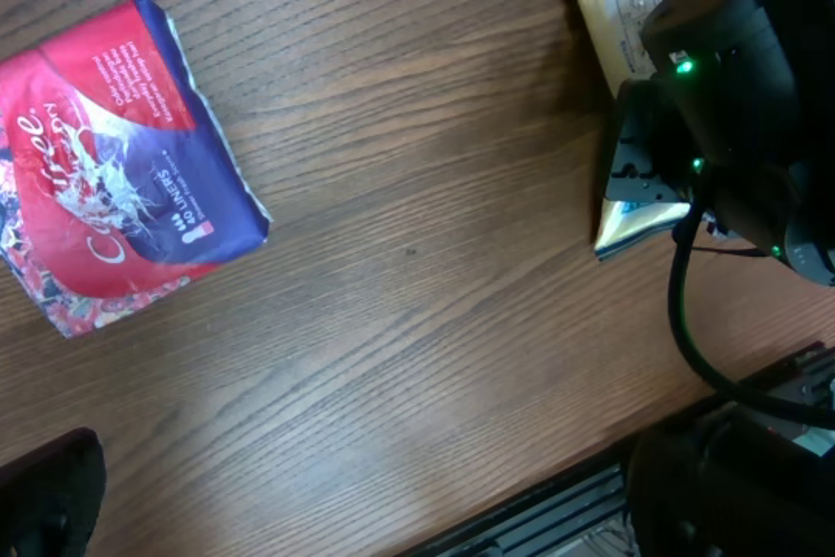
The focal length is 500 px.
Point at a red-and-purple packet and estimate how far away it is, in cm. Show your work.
Location: (74, 144)
Edges: (28, 51), (153, 299)
Size in the image = sqrt((153 - 28)**2 + (299 - 51)**2) = 278 px
Actual size ~ 12.4 cm
Distance = focal length * actual size / size in the image = 500 * 12.4 / 278 = 22.3 cm
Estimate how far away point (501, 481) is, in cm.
42.9
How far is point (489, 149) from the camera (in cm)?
34.7
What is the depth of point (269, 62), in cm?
29.7
